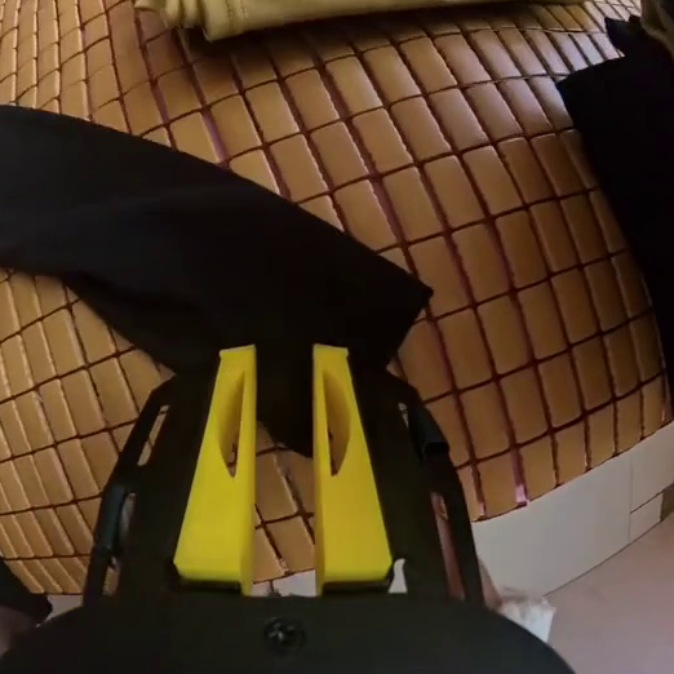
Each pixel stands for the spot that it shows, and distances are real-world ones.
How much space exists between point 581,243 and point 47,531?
0.37 m

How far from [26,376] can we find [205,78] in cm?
20.7

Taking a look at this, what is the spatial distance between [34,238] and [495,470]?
0.950 feet

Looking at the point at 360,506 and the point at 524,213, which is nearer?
the point at 360,506

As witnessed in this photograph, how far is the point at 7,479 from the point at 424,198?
0.31 m

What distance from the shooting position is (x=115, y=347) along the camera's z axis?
168 millimetres

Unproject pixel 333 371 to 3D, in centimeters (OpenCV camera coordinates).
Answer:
(-0.1, 1.0, 10.4)

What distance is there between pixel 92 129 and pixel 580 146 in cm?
28.3

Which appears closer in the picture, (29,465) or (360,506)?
(360,506)

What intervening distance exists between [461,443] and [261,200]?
0.505ft

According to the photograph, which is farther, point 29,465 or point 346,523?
point 29,465

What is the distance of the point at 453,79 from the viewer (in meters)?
0.17

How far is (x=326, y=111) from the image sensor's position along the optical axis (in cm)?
16.8

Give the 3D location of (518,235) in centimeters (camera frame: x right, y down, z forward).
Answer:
(9.3, -5.1, 17.0)

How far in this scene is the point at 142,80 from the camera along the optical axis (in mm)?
166

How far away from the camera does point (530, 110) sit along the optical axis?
16.8cm

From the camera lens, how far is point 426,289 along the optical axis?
0.555 feet

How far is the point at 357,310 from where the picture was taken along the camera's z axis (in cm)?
16.9

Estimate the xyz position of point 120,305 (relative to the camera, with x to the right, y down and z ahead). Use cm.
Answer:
(-11.2, -1.8, 16.7)

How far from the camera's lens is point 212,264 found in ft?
0.55

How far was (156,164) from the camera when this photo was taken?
16.3 cm
